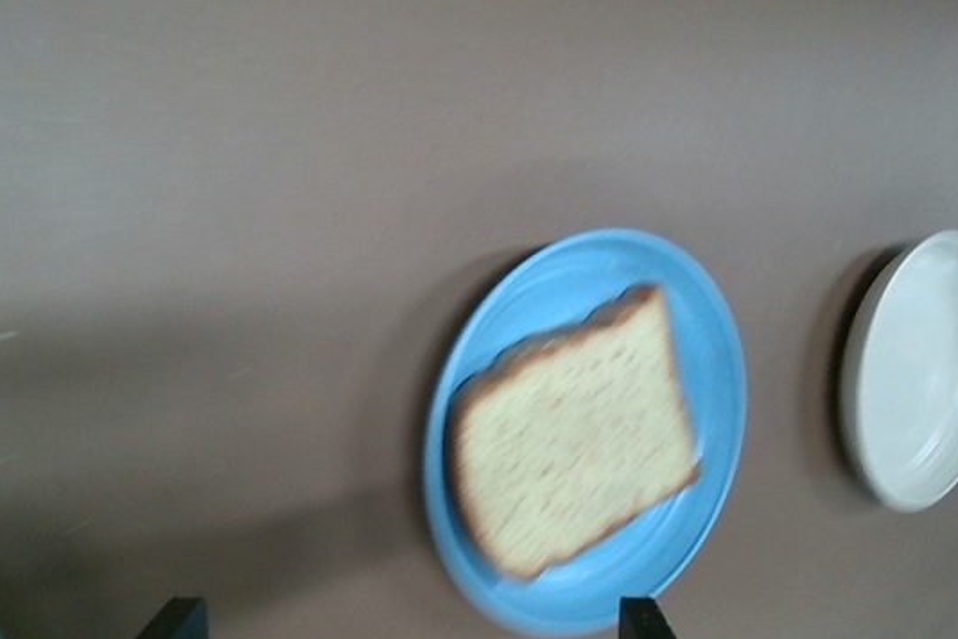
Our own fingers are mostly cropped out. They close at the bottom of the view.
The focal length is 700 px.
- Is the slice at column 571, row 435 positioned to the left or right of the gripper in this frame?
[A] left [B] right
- B
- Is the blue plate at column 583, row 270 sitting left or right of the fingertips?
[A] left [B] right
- B
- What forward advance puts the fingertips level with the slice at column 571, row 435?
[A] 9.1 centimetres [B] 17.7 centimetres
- B
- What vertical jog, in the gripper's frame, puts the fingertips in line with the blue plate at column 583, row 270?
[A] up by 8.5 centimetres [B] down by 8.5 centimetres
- A
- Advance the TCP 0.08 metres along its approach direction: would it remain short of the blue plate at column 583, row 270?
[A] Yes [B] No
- A
